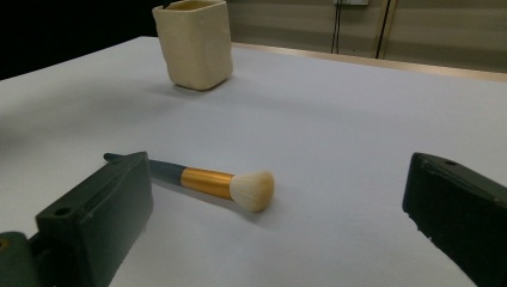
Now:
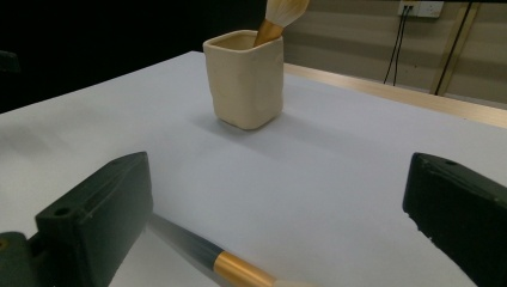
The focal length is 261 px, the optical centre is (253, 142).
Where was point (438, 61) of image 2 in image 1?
[371, 44]
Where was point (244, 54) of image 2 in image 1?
[192, 13]
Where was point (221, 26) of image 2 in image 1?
hidden
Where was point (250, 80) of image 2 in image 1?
[200, 39]
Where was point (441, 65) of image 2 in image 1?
[375, 47]
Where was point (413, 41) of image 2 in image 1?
[349, 26]
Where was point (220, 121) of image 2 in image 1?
[176, 86]
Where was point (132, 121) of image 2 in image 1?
[85, 94]
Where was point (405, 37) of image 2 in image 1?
[342, 23]
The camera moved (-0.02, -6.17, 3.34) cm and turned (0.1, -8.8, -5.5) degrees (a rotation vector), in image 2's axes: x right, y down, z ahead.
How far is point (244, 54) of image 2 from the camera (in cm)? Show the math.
In image 1: (192, 13)
Lens distortion: small
With the camera's turn undone = (192, 13) rotated by (-0.1, 8.8, 5.5) degrees = (245, 13)
Shift in y = 13 − 54 = -41 px
Pixels from centre = 13 − 142 = -129 px
Depth = (focal length × move down − pixels from centre × move ahead) ÷ shift = (261 × (-6.17) − (-129) × 3.34) ÷ (-41) = (-1610.37 − (-430.86)) ÷ (-41) = -1179.51 ÷ (-41) = 28.8 cm
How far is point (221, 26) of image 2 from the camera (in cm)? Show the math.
In image 1: hidden, so can't triangulate
Depth by eye ≈ 127.1 cm
